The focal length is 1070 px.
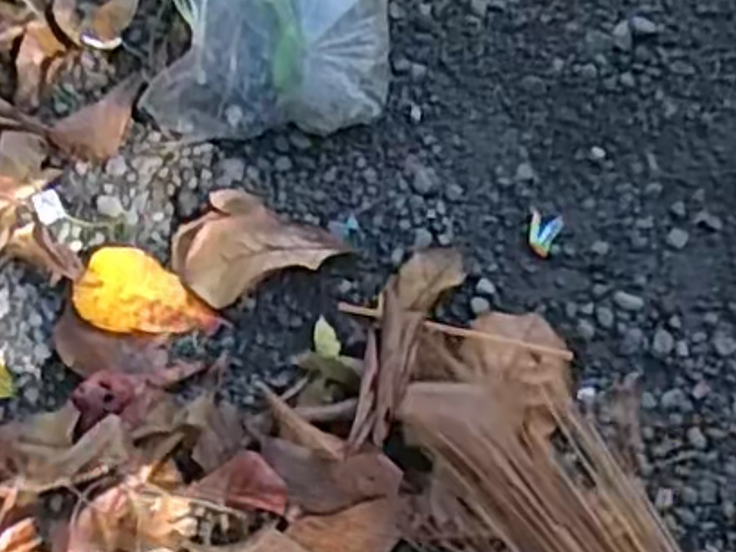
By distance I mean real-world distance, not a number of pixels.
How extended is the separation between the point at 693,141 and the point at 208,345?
644mm

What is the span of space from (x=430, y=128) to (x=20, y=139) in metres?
0.50

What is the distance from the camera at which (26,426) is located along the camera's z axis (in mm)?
1158

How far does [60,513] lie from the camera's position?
1112 mm

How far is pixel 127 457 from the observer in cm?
112.0

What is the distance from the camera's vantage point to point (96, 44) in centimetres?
139.9

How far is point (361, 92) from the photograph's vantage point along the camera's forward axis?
1.29m

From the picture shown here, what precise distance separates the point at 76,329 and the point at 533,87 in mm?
644

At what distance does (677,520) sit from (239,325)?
519 mm

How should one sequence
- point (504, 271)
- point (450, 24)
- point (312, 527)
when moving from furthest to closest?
point (450, 24), point (504, 271), point (312, 527)

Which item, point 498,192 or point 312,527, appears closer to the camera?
point 312,527

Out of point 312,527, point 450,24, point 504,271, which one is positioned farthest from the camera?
point 450,24

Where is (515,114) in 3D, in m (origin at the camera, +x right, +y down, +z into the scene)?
(0.185, -0.204, 1.362)

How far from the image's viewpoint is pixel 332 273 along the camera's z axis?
1251 millimetres

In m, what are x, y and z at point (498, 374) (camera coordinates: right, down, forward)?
(0.143, 0.107, 1.177)

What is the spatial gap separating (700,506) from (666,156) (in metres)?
0.43

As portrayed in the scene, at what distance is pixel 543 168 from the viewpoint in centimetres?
132.4

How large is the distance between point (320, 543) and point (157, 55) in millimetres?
642

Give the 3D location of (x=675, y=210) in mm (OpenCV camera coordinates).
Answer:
(368, -79, 1297)

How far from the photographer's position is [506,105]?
1366 mm

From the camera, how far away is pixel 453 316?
1223 millimetres

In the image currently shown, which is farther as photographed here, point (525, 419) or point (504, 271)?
point (504, 271)

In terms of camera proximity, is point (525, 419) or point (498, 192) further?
point (498, 192)
